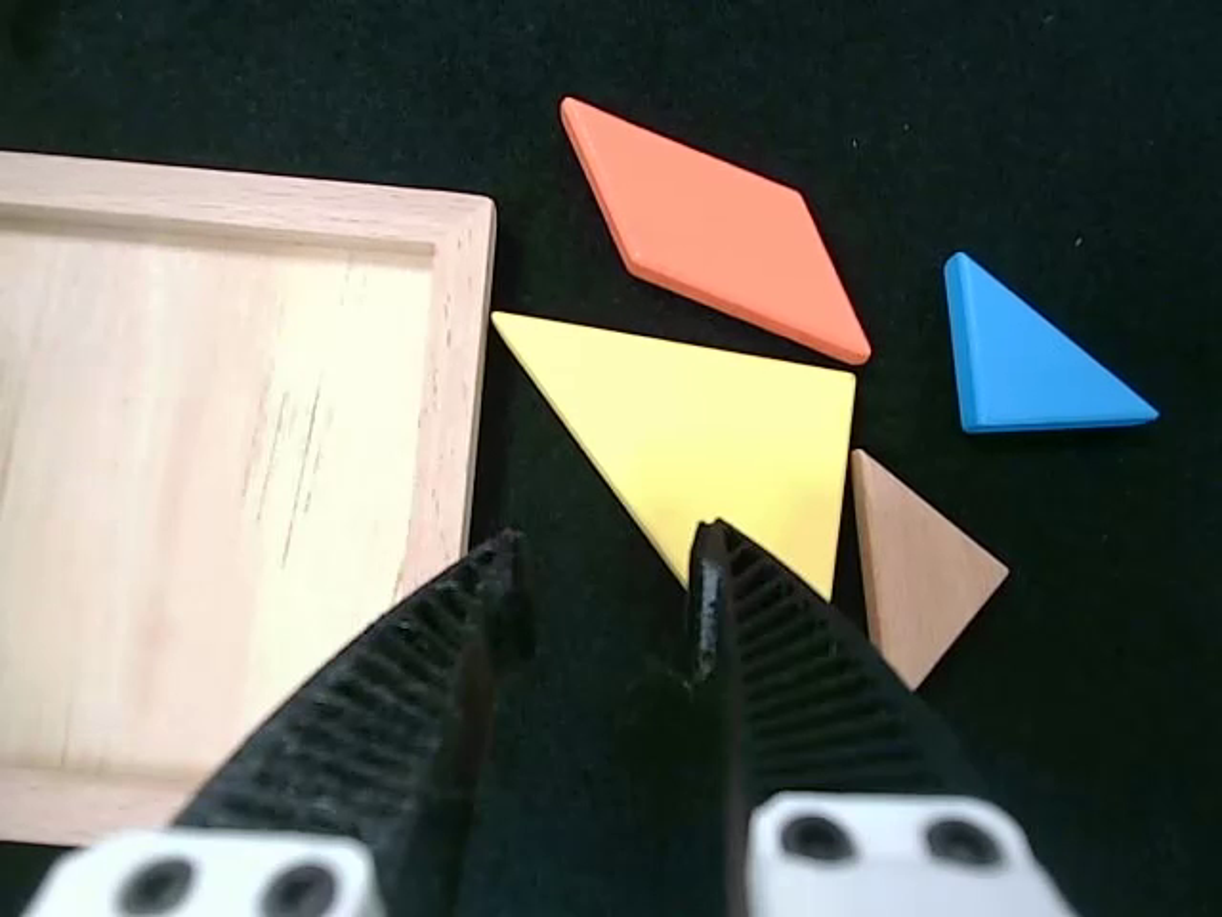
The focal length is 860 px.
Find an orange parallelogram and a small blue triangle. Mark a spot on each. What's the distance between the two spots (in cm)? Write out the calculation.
Orange parallelogram: pixel (713, 228), depth ≈ 16.7 cm
Small blue triangle: pixel (1032, 352), depth ≈ 16.3 cm
Difference across the image ≈ 6.4 cm
Depth difference = 16.7 - 16.3 = 0.4 cm
Distance = √(difference across the image² + depth difference²) = √(6.4² + 0.4²) = 6.4 cm
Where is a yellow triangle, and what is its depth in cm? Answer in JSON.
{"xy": [716, 449], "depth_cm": 16.0}
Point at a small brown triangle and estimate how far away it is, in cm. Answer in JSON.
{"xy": [915, 564], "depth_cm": 15.8}
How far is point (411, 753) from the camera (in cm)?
9.0
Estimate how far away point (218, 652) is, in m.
0.158
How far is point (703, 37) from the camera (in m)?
0.178
